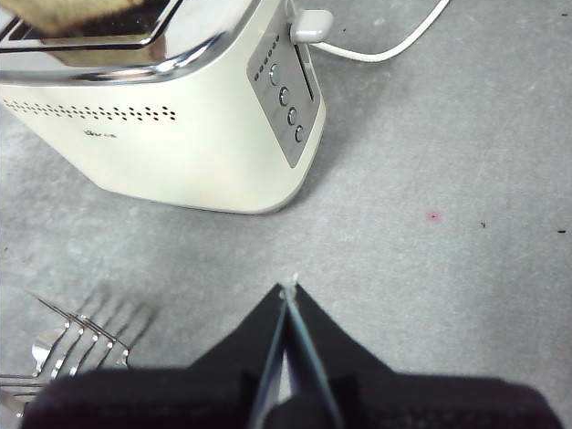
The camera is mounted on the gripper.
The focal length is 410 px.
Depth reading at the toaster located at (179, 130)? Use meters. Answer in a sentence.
Its depth is about 0.280 meters.
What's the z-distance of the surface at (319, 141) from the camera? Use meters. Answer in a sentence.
I'd estimate 0.384 meters.
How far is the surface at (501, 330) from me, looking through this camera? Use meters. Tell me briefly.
About 0.280 meters.
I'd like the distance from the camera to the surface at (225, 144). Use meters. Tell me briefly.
Roughly 0.288 meters from the viewpoint.
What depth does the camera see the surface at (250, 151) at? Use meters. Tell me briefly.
Depth: 0.300 meters.
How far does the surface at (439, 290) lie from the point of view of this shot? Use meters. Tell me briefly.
0.305 meters.
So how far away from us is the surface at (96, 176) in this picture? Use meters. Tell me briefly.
0.411 meters.
